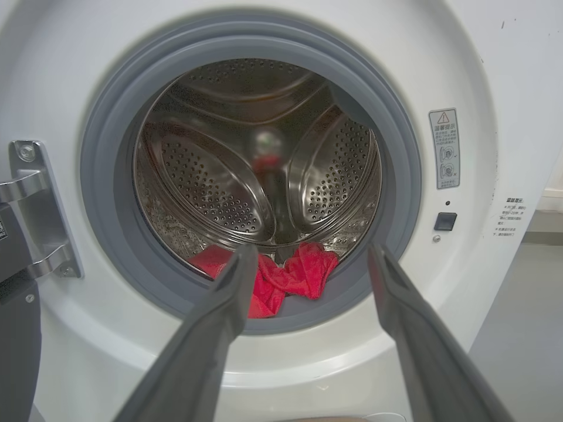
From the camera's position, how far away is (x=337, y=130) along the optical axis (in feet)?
1.856

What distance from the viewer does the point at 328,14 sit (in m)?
0.212

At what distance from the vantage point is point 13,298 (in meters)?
0.245

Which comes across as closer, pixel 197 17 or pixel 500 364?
pixel 197 17

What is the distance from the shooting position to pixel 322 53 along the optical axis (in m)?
0.225

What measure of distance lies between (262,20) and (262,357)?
0.373 m

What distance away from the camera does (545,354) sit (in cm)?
65.3

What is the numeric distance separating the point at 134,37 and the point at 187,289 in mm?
263

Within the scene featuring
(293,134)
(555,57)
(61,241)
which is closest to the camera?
(555,57)

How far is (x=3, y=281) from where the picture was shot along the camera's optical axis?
0.245 metres

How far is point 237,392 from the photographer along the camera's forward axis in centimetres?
37.9

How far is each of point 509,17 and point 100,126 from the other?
0.344 metres

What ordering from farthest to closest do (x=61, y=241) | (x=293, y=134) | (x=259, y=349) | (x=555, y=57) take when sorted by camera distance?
1. (x=293, y=134)
2. (x=259, y=349)
3. (x=61, y=241)
4. (x=555, y=57)

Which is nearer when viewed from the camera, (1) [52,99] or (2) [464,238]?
(1) [52,99]

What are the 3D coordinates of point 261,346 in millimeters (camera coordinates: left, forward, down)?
(25, 371, 172)

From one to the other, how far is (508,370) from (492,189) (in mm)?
622

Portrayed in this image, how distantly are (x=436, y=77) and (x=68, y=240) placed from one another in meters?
0.373

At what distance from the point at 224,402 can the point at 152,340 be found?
12.9cm

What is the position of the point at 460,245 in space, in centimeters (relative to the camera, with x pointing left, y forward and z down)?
(-20.8, 31.5, 4.1)

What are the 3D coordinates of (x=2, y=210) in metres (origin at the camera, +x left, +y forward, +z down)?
(0.215, 0.231, -0.001)

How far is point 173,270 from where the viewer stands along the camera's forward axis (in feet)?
1.209

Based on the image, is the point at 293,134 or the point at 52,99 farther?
the point at 293,134

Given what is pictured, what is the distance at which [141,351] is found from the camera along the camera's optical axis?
1.170ft
